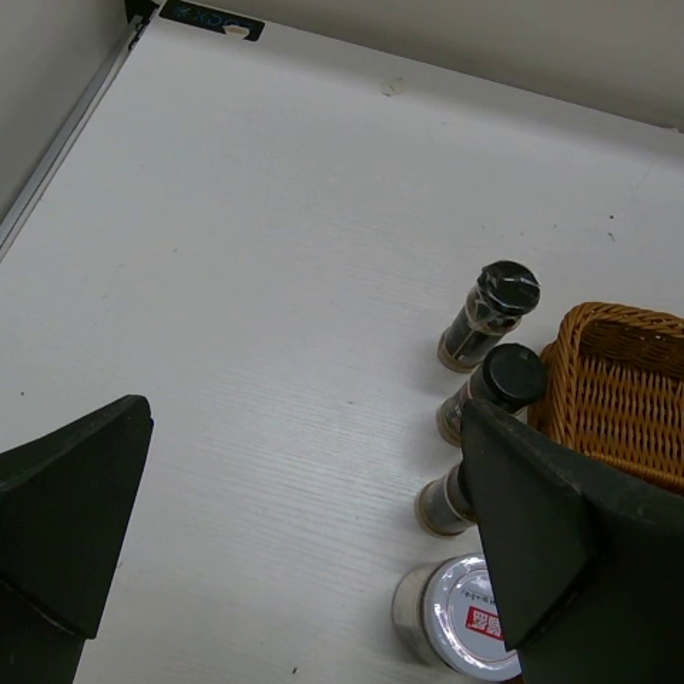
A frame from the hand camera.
With 2.9 in more along my pointing direction, would I still be short of the wicker tray located at (x=664, y=398)?
yep
Please say distance from gripper finger tip until the jar located at (x=442, y=609). Answer in inches.
7.5 in
How far is the tiny dark bottle located at (x=502, y=298) laterally from where the fingertips are in inches?
4.7 in right
How far must I translate sideways so my jaws align with the wicker tray located at (x=664, y=398) in inches?
11.0 in right
